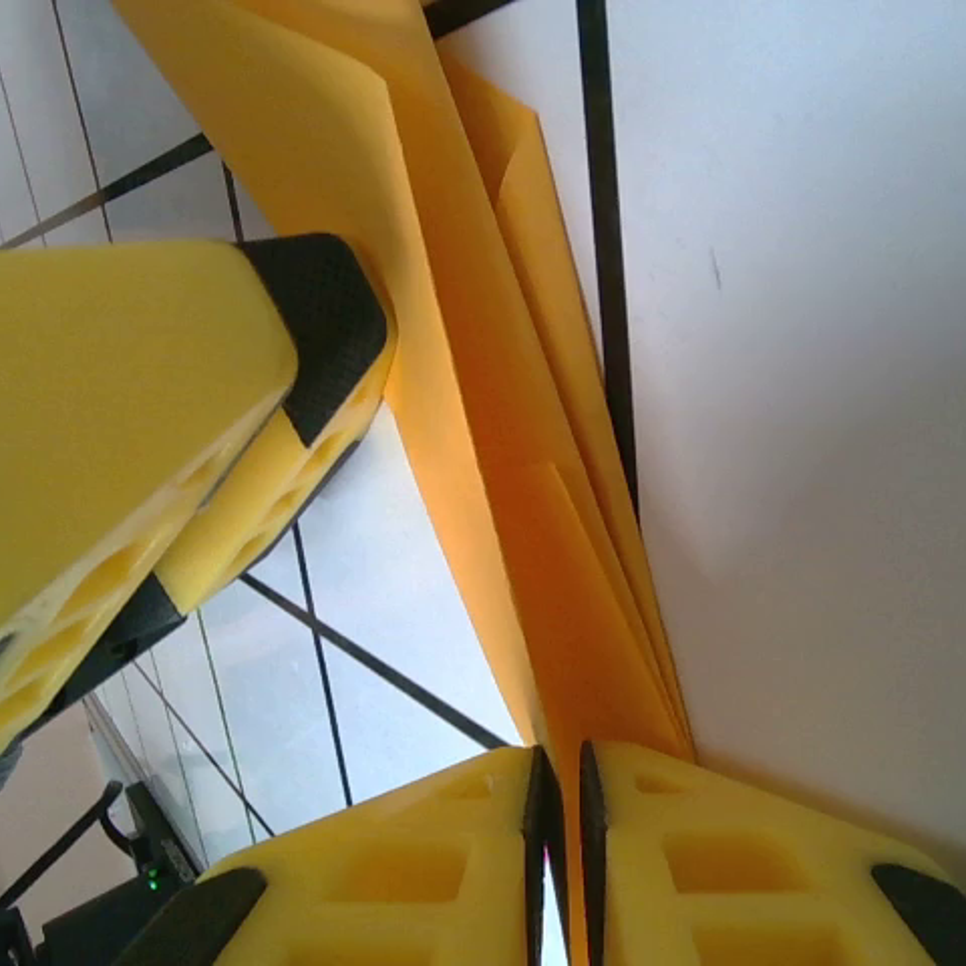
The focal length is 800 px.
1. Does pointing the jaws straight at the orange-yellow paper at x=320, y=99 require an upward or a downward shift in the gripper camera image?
up
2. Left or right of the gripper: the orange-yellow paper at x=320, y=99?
left
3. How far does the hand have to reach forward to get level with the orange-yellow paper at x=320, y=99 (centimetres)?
~2.9 centimetres
